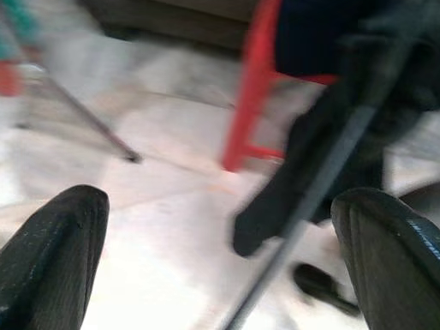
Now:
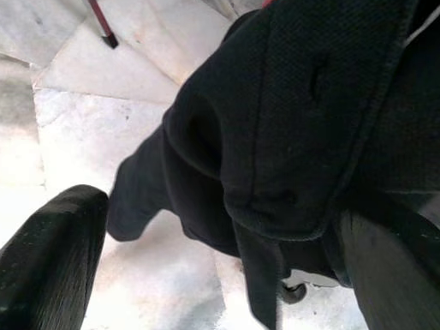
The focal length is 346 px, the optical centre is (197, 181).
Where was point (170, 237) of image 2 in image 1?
[236, 296]
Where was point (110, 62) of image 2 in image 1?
[139, 174]
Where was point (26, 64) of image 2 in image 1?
hidden
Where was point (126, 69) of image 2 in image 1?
[152, 175]
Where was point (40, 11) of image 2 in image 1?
[76, 158]
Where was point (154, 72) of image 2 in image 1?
[174, 169]
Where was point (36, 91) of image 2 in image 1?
hidden
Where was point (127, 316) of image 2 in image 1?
out of view
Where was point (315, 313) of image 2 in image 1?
hidden
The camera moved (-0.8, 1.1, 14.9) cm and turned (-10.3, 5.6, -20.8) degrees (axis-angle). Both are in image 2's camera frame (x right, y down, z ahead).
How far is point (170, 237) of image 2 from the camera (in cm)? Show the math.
In image 1: (236, 296)
Lens distortion: small
Without the rotation = (236, 296) rotated by (10.3, -5.6, 20.8) degrees = (171, 231)
Parallax in y = 231 - 237 = -6 px, too small to triangulate
Estimated depth ≈ 70.7 cm
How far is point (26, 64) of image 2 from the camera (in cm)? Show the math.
In image 1: hidden, so can't triangulate
Estimated depth ≈ 73.5 cm
